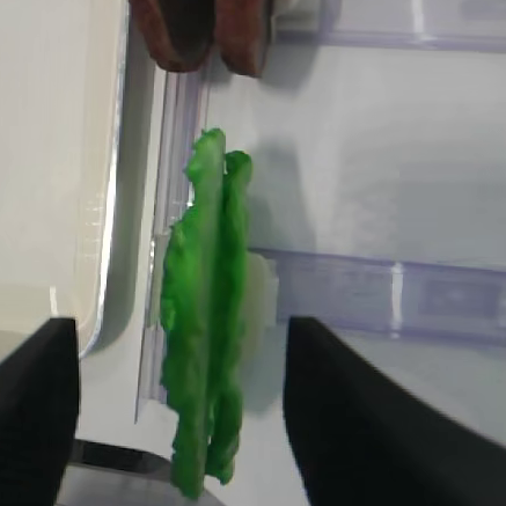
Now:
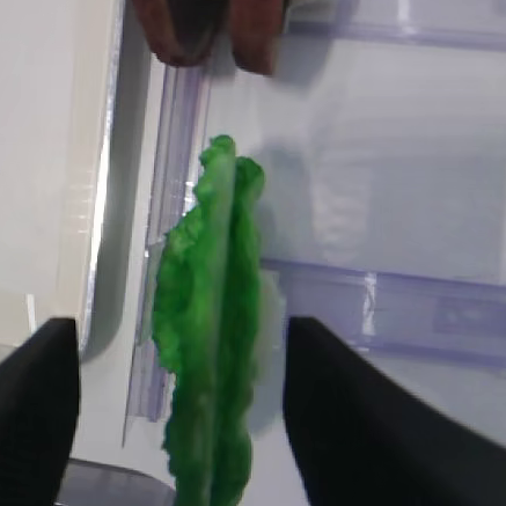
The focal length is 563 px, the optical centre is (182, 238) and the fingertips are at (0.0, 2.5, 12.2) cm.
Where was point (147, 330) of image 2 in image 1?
[156, 316]
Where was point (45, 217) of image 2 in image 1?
[62, 214]
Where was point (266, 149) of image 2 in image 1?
[261, 149]
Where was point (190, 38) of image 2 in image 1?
[187, 47]
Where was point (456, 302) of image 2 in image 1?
[442, 285]
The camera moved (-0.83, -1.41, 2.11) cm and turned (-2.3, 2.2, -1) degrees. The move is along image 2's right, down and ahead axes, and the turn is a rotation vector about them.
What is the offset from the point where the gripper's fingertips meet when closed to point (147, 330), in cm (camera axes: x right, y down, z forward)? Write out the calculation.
In image 1: (156, 316)
Lens distortion: small
With the camera's turn undone = (156, 316) rotated by (2.3, -2.2, 1) degrees = (133, 293)
Parallax in y = 293 - 330 = -37 px
Pixels from centre = 293 - 238 = 55 px
Depth = (focal length × move down - pixels from centre × move ahead) / parallax = (563 × (-1.41) - 55 × 2.11) / (-37) = (-793.83 - 116.05) / (-37) = -909.88 / (-37) = 24.6 cm
Right of the camera = (x - centre x) × depth / focal length = (147 - 182) × 24.6 / 563 = -1.5 cm
Down from the camera = (y - centre y) × depth / focal length = (330 - 238) × 24.6 / 563 = 4.0 cm
From the fingertips = (right, down, depth) - fingertips = (-1.5, 4.0, 24.6) - (0.0, 2.5, 12.2) = (-1.5, 1.5, 12.4) cm
Between the fingers? no
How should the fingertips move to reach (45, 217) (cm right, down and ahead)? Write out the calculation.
In image 1: (62, 214)
Lens distortion: small
With the camera's turn undone = (62, 214) rotated by (2.3, -2.2, 1) degrees = (39, 189)
Parallax in y = 189 - 217 = -28 px
Pixels from centre = 189 - 238 = -49 px
Depth = (focal length × move down - pixels from centre × move ahead) / parallax = (563 × (-1.41) - (-49) × 2.11) / (-28) = (-793.83 - (-103.39)) / (-28) = -690.44 / (-28) = 24.7 cm
Right of the camera = (x - centre x) × depth / focal length = (45 - 182) × 24.7 / 563 = -6.0 cm
Down from the camera = (y - centre y) × depth / focal length = (217 - 238) × 24.7 / 563 = -0.9 cm
From the fingertips = (right, down, depth) - fingertips = (-6.0, -0.9, 24.7) - (0.0, 2.5, 12.2) = (-6.0, -3.4, 12.5) cm
Between the fingers? no
